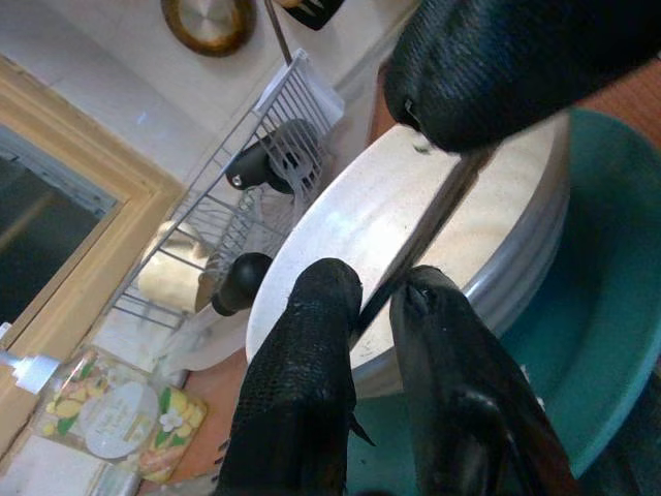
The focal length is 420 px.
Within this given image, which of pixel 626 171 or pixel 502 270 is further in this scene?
pixel 626 171

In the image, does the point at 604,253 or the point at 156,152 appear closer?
the point at 604,253

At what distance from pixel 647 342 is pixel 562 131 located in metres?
0.059

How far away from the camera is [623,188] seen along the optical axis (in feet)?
0.456

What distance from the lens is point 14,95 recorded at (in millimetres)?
589

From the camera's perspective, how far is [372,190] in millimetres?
250

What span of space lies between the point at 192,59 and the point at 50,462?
615 millimetres

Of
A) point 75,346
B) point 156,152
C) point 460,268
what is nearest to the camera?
point 460,268

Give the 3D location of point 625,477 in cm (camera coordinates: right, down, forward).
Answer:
(8.4, 6.6, 11.9)

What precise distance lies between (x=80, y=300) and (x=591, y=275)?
0.536m

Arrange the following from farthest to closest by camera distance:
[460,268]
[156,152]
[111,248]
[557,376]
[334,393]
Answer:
[156,152] > [111,248] > [460,268] > [557,376] > [334,393]

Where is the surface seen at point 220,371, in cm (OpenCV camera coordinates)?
(-11.3, 12.4, 41.5)

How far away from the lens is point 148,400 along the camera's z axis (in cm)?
35.8

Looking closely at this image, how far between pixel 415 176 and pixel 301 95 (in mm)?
337

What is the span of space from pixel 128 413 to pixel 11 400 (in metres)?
0.165

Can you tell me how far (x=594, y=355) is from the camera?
0.115 metres

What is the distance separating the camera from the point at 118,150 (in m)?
0.648

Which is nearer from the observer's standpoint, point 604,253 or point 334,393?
point 334,393

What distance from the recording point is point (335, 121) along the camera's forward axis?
553 mm

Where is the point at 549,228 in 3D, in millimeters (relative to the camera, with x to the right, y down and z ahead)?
(59, -5, 113)

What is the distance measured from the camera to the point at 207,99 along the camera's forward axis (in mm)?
753

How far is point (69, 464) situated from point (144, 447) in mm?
127

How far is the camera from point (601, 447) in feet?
0.309
